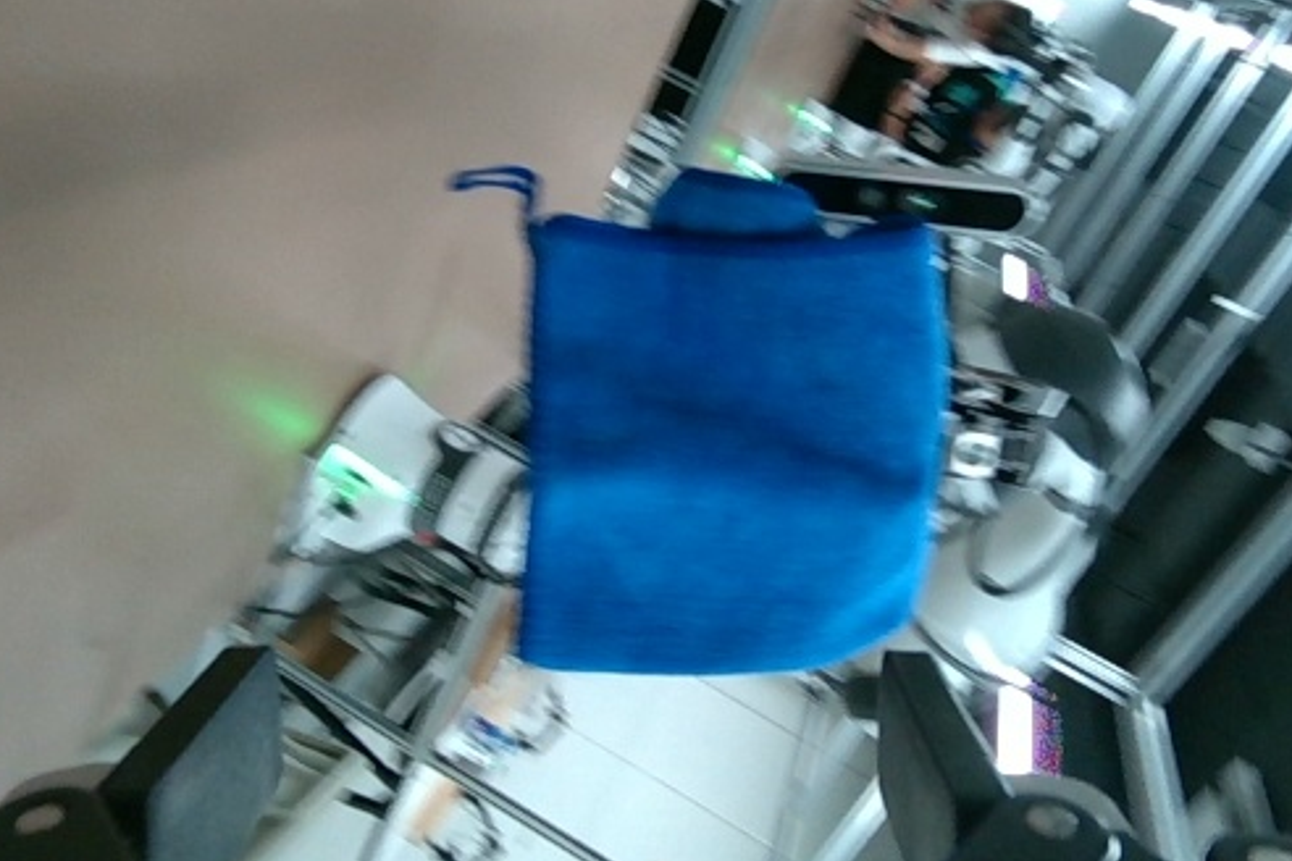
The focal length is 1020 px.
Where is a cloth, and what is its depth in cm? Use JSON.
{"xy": [736, 379], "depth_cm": 32.2}
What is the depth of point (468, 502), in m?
1.07
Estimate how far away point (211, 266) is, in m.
0.72
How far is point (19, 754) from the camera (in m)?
0.80
